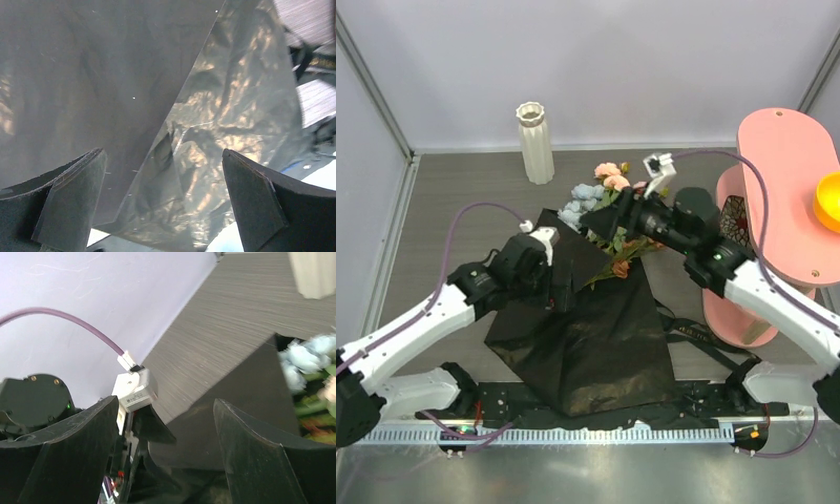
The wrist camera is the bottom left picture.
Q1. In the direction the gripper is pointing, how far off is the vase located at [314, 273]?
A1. Approximately 32.2 cm

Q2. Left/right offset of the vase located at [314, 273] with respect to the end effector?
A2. Right 28.1 cm

